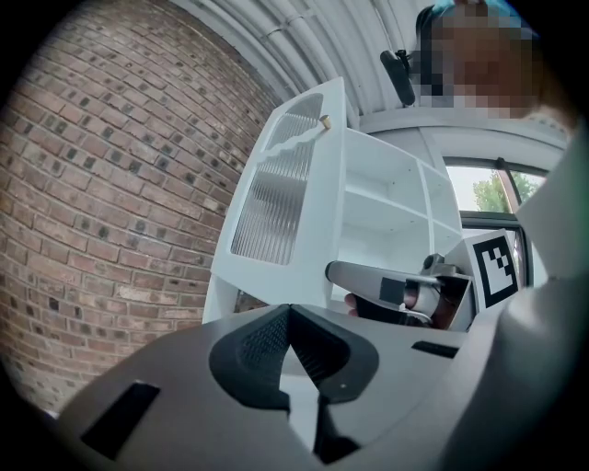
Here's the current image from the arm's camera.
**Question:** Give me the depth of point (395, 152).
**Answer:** That's 49.2 cm.

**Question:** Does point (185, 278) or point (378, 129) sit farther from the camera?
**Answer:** point (378, 129)

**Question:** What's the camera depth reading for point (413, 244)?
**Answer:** Approximately 46.2 cm.

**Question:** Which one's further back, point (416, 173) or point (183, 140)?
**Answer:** Point (416, 173) is further.

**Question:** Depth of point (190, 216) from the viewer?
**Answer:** It's 46.5 cm away.

